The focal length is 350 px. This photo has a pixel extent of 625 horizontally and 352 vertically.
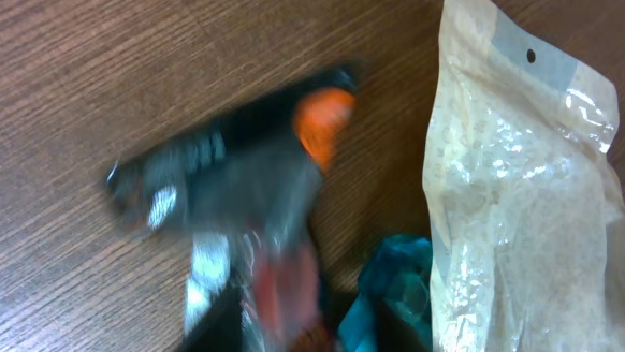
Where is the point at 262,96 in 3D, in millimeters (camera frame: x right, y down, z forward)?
(-25, -39, 172)

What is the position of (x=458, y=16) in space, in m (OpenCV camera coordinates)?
(0.067, -0.074, 0.161)

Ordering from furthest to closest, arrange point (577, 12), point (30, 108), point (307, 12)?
point (577, 12) → point (307, 12) → point (30, 108)

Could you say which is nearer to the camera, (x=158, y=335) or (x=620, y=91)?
(x=158, y=335)

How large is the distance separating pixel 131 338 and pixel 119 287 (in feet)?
0.08

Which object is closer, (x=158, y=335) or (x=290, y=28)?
(x=158, y=335)

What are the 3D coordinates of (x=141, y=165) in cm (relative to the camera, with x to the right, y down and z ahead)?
(-7.7, -0.5, 15.6)

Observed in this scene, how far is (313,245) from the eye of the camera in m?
0.17

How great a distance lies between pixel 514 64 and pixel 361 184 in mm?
100

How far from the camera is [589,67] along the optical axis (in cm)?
20.0

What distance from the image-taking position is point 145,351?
0.15 metres

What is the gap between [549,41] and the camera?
0.21 meters

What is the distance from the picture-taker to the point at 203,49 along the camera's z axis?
16.7cm

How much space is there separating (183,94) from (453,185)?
0.13m

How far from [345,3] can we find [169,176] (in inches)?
5.00

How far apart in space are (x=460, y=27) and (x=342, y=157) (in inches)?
3.21

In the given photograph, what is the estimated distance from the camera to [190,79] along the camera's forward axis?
6.49 inches

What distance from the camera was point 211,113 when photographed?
0.17m

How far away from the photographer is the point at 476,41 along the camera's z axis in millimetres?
167

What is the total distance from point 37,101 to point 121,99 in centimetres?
3.4

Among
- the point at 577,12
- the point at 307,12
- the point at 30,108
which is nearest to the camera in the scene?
the point at 30,108

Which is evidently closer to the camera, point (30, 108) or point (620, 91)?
point (30, 108)

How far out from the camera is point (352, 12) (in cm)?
18.6
